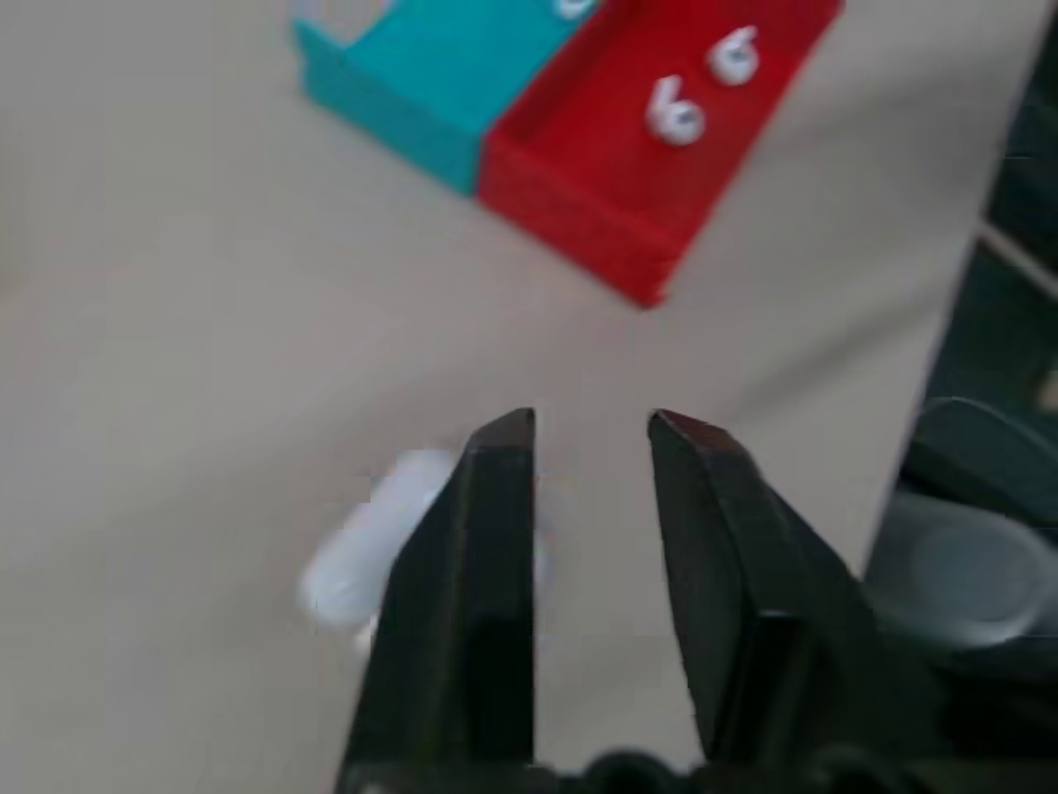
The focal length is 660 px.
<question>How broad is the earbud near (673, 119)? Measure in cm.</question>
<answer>1.7</answer>
